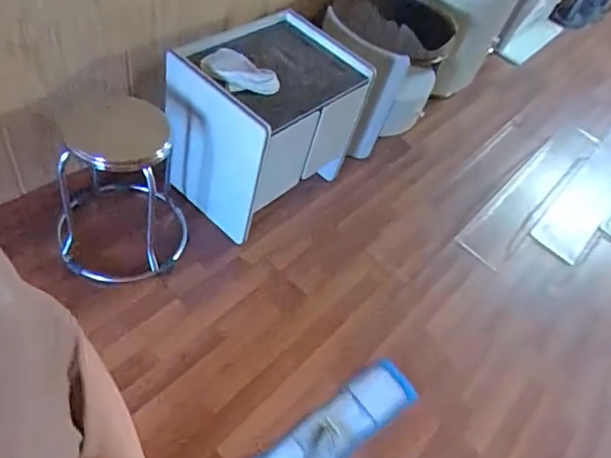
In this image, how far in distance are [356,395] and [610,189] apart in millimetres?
1544

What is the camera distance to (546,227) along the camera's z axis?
1.956 m

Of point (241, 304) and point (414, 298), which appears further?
point (414, 298)

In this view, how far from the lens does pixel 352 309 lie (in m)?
1.591

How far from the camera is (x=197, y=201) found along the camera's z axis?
5.322 ft

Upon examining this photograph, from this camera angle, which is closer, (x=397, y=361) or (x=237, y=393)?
(x=237, y=393)

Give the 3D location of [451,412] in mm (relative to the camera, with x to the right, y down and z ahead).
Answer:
(418, 525, 1461)

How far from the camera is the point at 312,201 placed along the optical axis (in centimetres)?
181.8

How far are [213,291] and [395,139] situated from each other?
37.35 inches

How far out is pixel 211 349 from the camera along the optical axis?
1380 millimetres

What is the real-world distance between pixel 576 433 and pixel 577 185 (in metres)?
1.100

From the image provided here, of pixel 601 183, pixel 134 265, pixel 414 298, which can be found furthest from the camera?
pixel 601 183

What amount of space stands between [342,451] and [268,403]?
238mm

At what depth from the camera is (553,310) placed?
67.92 inches

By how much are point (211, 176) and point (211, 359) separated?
550 mm

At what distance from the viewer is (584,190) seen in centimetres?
214.1

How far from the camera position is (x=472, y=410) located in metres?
1.468

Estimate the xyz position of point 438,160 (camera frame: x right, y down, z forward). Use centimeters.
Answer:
(54.7, -28.4, 210.1)

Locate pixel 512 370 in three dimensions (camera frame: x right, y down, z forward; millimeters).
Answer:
(636, 434, 1566)

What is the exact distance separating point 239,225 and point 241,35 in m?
0.568

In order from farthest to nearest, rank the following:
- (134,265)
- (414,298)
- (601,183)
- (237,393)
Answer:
(601,183), (414,298), (134,265), (237,393)

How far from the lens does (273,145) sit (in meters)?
1.363

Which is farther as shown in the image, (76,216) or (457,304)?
(457,304)
